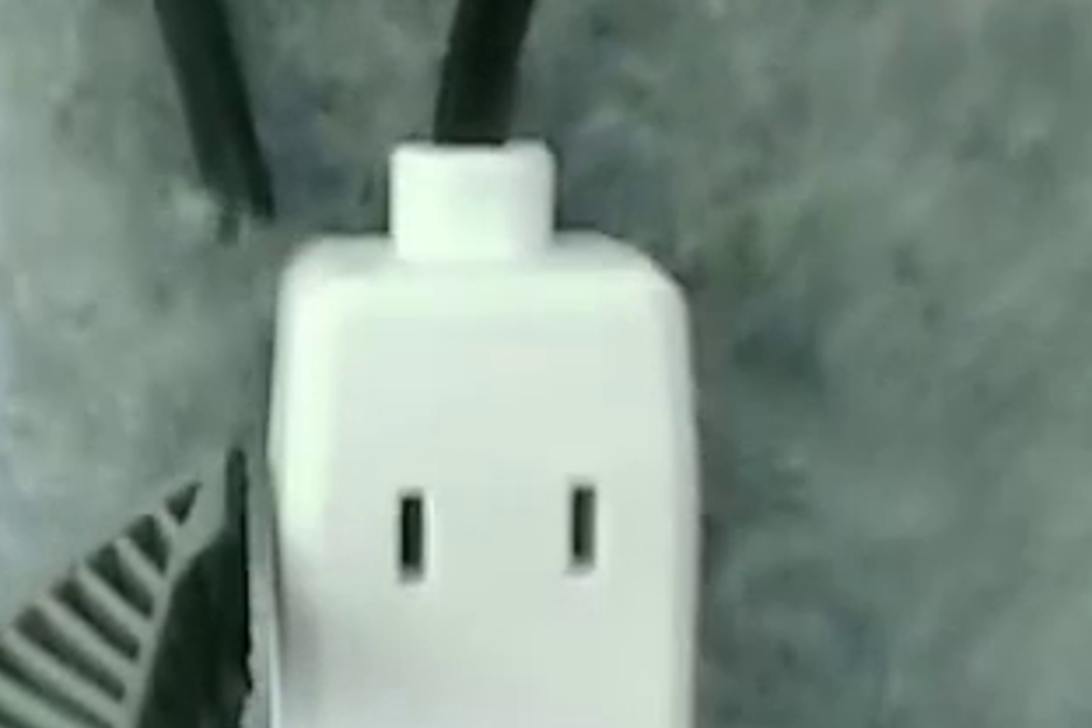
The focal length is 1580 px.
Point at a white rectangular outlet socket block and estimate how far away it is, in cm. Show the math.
Pixel: (484, 428)
Edge pixels: (274, 544), (698, 544)
Apparent span = 698 - 274 = 424 px
Physical span ≈ 2.9 cm
Depth = focal length · physical span / apparent span = 1580 · 2.9 / 424 = 10.8 cm
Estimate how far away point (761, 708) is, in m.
0.14
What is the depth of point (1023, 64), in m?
0.12
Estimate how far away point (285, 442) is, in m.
0.11
